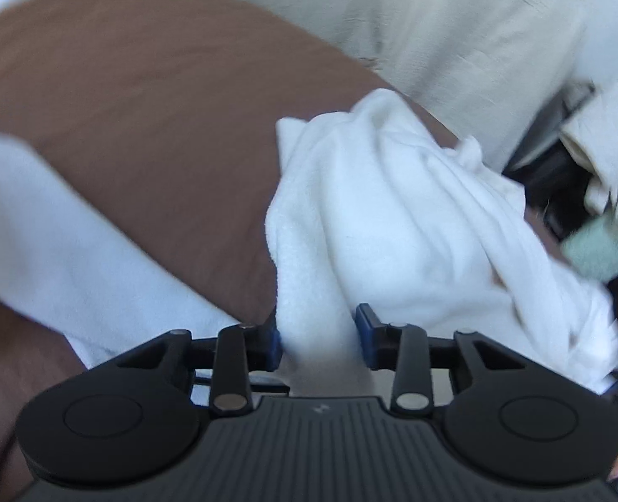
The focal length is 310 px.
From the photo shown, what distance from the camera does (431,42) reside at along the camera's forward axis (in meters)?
0.551

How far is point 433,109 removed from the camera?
678 millimetres

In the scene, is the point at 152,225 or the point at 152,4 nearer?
the point at 152,225

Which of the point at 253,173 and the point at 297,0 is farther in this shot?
the point at 297,0

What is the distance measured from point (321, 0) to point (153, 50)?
53.1 cm

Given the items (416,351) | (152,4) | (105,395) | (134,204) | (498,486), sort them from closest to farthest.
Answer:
(498,486) < (105,395) < (416,351) < (134,204) < (152,4)

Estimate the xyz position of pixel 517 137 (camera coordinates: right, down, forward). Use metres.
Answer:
(0.571, -0.311, 0.676)

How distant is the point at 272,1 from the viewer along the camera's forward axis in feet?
1.903

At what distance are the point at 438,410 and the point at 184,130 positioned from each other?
0.750 feet

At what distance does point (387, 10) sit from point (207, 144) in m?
0.613

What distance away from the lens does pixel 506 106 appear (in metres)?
0.629

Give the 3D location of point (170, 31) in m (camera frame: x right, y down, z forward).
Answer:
(-0.162, -0.252, 0.268)

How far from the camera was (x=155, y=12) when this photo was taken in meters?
0.278

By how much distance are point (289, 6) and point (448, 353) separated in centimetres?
79.9

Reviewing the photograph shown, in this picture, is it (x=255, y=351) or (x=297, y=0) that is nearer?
(x=255, y=351)

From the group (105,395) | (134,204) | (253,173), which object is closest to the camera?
(105,395)

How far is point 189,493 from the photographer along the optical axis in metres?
0.037

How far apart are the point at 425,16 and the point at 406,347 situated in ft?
2.386

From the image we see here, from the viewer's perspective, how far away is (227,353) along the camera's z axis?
3.33 inches

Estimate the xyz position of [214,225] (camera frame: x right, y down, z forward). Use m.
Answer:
(-0.057, -0.015, 0.184)

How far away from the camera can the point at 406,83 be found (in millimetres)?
626

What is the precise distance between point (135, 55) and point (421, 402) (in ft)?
1.105

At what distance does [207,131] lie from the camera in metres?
0.217
